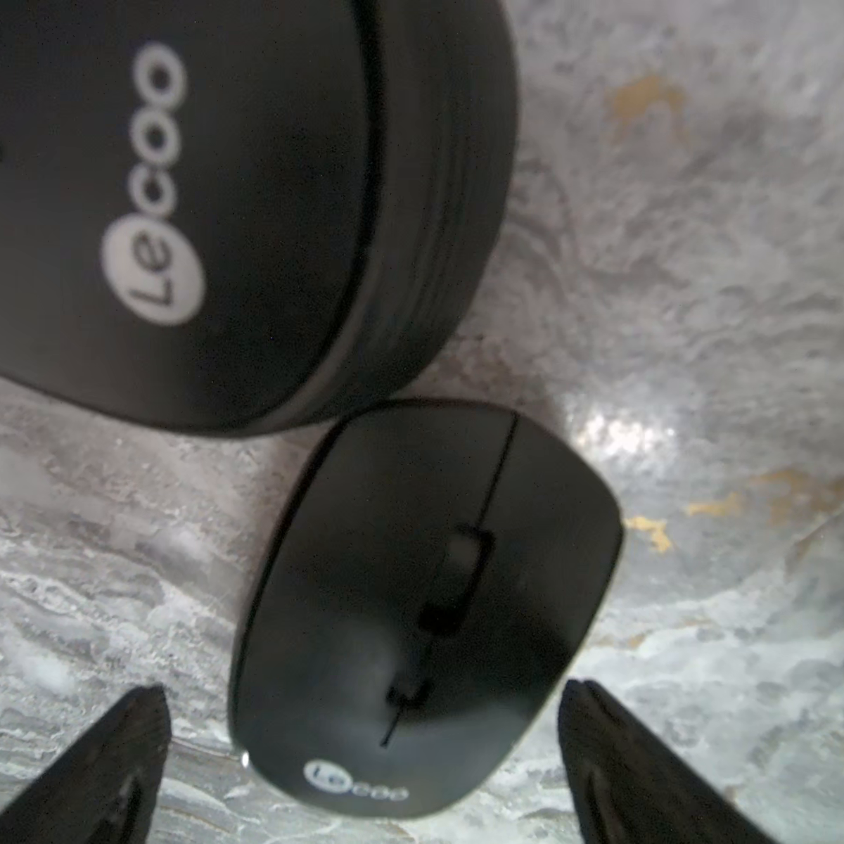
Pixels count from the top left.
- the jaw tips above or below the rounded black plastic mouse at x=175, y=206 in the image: below
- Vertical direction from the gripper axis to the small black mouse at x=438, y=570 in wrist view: up
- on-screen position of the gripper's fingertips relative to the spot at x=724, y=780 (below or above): above
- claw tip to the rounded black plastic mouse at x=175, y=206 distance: 8.9 centimeters
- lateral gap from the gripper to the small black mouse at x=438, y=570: right 1.1 centimeters
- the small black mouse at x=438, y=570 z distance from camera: 7.1 centimeters
